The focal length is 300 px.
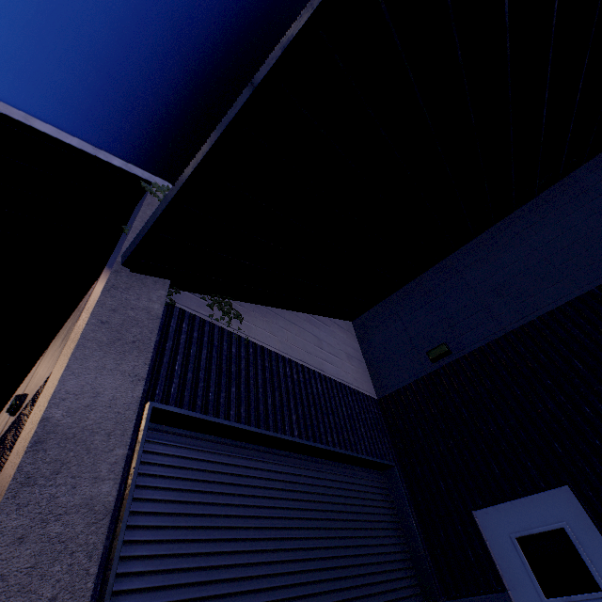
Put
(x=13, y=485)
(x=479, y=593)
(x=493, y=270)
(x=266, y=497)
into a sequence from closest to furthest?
(x=13, y=485), (x=266, y=497), (x=479, y=593), (x=493, y=270)

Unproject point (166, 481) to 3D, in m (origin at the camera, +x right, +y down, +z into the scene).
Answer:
(-1.37, 1.83, 3.05)

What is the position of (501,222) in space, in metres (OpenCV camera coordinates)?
(4.75, -1.86, 7.11)

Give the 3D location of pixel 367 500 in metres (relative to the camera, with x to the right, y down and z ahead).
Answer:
(1.14, 3.42, 5.16)

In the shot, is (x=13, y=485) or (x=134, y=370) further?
(x=134, y=370)

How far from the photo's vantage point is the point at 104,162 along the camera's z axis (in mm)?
4805

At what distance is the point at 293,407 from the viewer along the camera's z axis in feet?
16.0

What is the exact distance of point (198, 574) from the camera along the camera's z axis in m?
2.80

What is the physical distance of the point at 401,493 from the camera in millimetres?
5680

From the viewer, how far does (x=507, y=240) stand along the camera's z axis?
22.4ft

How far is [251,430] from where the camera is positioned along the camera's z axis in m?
3.88

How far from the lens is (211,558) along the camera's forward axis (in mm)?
2953

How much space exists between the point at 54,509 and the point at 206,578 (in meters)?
1.61

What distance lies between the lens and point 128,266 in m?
3.75

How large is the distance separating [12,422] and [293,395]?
539 centimetres

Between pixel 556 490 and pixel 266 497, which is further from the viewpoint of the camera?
pixel 556 490

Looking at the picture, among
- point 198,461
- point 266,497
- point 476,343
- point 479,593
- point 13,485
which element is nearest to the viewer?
point 13,485

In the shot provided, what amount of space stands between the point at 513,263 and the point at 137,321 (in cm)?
721

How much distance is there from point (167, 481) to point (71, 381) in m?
1.38

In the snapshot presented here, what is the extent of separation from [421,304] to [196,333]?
568 centimetres

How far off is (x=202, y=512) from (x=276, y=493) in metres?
1.09

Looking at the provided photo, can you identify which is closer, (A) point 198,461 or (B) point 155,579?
(B) point 155,579

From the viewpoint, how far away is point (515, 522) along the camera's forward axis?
188 inches
